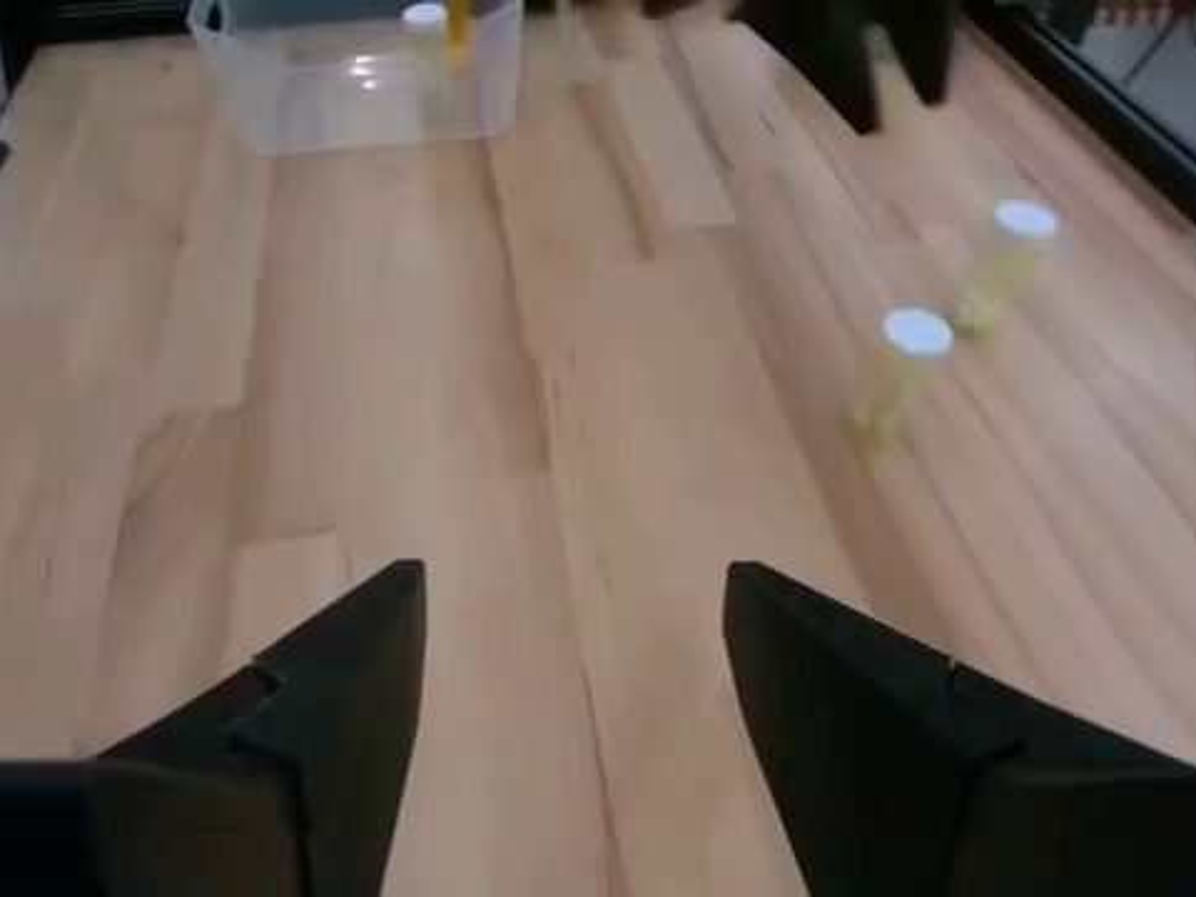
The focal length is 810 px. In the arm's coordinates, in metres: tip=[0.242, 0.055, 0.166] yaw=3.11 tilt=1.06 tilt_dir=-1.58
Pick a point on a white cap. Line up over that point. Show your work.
White cap: at (1022, 215)
Spot straight below the gripper: (568, 893)
Gap right in the image ~ 0.214 m
Gap up in the image ~ 0.261 m
Image right, in the arm's axes = (cos(yaw), sin(yaw)) = (cos(3.11), sin(3.11)) = (-1.000, 0.032)
Image up, in the arm's axes = (-sin(yaw), cos(yaw)) = (-0.032, -1.000)
Move = gap right * image right + gap up * image up = 0.214 * (-1.000, 0.032) + 0.261 * (-0.032, -1.000) = (-0.222, -0.254) m
New position = tip + move = (0.242, 0.055) + (-0.222, -0.254) = (0.020, -0.199) m
Distance to move = sqrt((-0.222)**2 + (-0.254)**2) = 0.337 m
Lined up before moving (within 0.02 m)? 0.337 >= 0.02, so no
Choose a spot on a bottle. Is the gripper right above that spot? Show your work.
Bottle: at (1000, 275)
Spot straight below the gripper: (568, 893)
Gap right in the image ~ 0.212 m
Gap up in the image ~ 0.252 m
Image right, in the arm's axes = (cos(yaw), sin(yaw)) = (cos(3.11), sin(3.11)) = (-1.000, 0.032)
Image up, in the arm's axes = (-sin(yaw), cos(yaw)) = (-0.032, -1.000)
Move = gap right * image right + gap up * image up = 0.212 * (-1.000, 0.032) + 0.252 * (-0.032, -1.000) = (-0.220, -0.245) m
New position = tip + move = (0.242, 0.055) + (-0.220, -0.245) = (0.022, -0.190) m
Distance to move = sqrt((-0.220)**2 + (-0.245)**2) = 0.329 m
Lined up (within 0.02 m)? 0.329 >= 0.02, so no
